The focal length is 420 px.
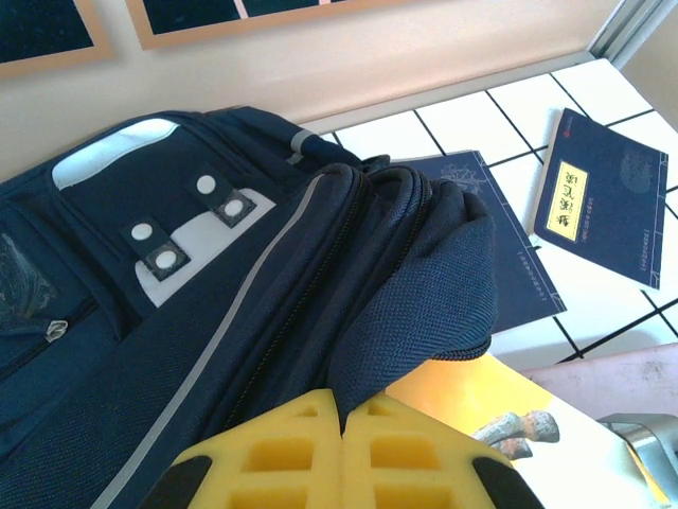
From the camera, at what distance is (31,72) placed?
0.978ft

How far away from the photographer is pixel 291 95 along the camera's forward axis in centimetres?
41.6

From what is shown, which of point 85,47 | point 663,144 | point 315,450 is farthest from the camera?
point 663,144

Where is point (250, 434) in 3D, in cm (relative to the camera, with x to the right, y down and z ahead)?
(-1.5, 3.0, 7.1)

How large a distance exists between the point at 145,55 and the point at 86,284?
0.18 m

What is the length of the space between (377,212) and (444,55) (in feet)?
1.36

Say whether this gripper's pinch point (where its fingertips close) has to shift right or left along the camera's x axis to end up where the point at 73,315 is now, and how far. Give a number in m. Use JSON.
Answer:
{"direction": "left", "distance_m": 0.192}

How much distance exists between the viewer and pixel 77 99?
0.33 metres

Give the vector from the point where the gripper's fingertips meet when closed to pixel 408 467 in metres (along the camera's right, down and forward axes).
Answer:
(0.011, 0.003, -0.021)

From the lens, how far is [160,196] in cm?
34.9

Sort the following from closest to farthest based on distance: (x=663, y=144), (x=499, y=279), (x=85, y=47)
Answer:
(x=85, y=47) → (x=499, y=279) → (x=663, y=144)

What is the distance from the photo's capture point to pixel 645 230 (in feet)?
1.38

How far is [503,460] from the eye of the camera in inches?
2.49

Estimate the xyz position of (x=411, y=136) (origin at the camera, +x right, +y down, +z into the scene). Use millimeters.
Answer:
(80, -129, 449)

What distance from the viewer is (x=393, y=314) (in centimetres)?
8.9

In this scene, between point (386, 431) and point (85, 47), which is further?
point (85, 47)

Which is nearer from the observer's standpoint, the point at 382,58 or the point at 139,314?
the point at 139,314

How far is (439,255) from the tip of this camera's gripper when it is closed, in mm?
41

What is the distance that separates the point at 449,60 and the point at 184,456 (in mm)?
502

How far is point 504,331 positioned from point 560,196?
0.16m

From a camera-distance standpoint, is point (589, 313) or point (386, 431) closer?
point (386, 431)

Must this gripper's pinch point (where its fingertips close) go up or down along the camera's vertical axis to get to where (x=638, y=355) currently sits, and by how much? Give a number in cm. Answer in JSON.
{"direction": "down", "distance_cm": 4.5}

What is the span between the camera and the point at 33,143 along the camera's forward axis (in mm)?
340

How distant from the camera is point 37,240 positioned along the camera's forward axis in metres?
0.32

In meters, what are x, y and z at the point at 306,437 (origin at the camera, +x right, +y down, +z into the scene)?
(-0.005, 0.031, 0.071)

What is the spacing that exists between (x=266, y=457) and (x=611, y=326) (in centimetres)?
40.1

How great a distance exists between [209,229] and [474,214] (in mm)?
270
